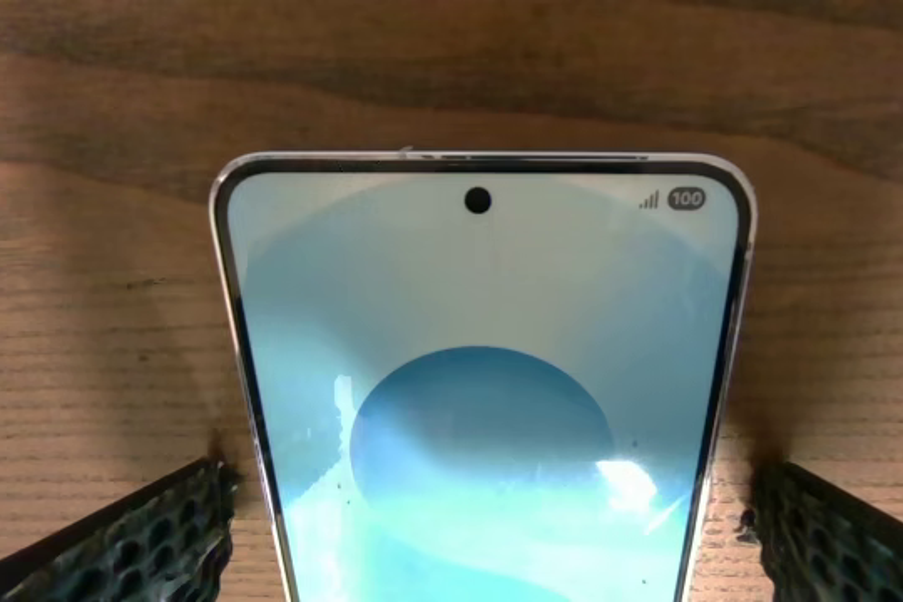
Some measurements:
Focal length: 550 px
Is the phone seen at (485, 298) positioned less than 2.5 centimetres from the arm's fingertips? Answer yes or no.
no
